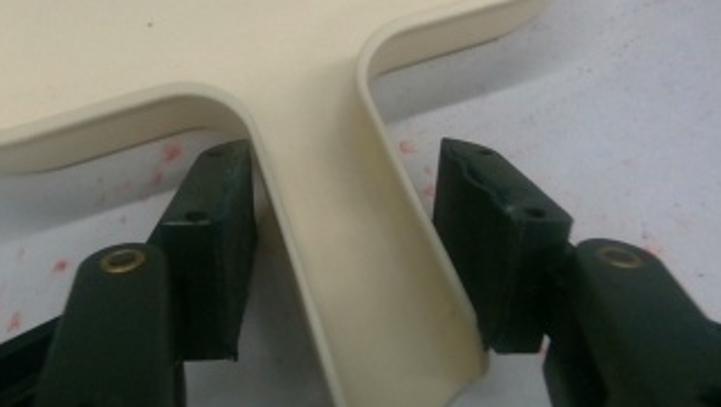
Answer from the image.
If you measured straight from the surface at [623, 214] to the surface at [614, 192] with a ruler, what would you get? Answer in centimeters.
0.6
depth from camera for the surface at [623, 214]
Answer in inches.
4.6
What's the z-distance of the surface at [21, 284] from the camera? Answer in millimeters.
99
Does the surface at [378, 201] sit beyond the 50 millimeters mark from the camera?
yes
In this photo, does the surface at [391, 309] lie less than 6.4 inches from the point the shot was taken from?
yes
